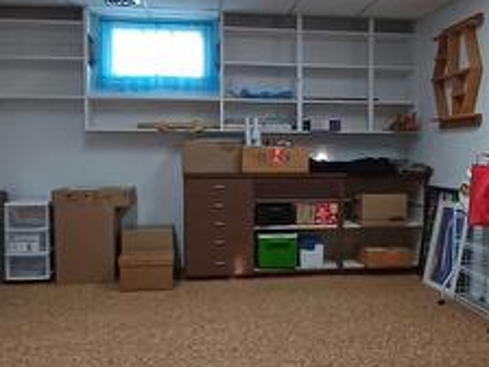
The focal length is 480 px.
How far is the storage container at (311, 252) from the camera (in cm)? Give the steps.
Endpoints: (310, 235), (310, 270)
Real size ≈ 34.8 cm
Size in the image = 270 - 235 = 35 px
Distance from the camera = focal length · real size / size in the image = 480 · 34.8 / 35 = 477.3 cm
